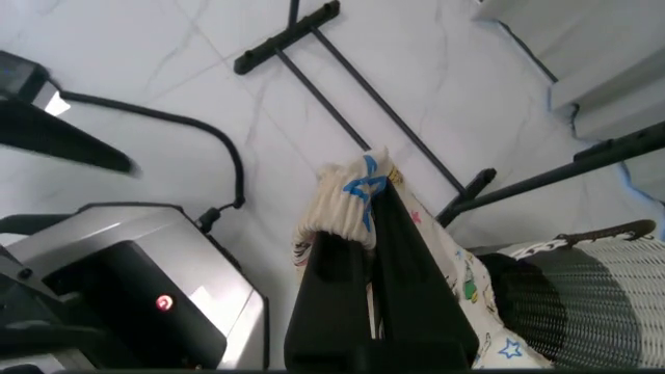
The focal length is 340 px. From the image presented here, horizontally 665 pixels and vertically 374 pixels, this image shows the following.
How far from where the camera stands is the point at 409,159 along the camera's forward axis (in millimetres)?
1014

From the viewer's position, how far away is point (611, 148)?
0.52 m

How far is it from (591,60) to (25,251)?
151.9 centimetres

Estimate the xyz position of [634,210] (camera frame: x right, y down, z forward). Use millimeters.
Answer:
(1058, 75, 1140)

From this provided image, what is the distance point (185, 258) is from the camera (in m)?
0.59

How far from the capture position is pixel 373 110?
1028 millimetres

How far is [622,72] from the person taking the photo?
37.07 inches

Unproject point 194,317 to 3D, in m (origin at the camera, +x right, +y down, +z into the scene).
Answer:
(-0.226, 0.219, 0.568)

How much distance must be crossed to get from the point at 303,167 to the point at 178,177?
1.076 ft

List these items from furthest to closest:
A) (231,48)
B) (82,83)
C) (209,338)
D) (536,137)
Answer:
(536,137) → (231,48) → (82,83) → (209,338)

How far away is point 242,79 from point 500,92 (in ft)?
2.81

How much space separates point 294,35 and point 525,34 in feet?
2.68

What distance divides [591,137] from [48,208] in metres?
1.61

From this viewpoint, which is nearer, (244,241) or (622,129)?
(244,241)

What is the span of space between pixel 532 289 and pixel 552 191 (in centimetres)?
40.6

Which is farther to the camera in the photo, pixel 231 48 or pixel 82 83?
pixel 231 48

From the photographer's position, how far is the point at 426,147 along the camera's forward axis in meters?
1.04

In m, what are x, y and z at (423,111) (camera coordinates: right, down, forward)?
(0.301, -0.244, 1.065)

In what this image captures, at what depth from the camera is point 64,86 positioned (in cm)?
84.4

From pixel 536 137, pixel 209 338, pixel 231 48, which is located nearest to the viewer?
pixel 209 338

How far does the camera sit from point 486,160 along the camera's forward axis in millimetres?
1071

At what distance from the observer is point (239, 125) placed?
3.051 ft

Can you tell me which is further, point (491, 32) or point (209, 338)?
point (491, 32)
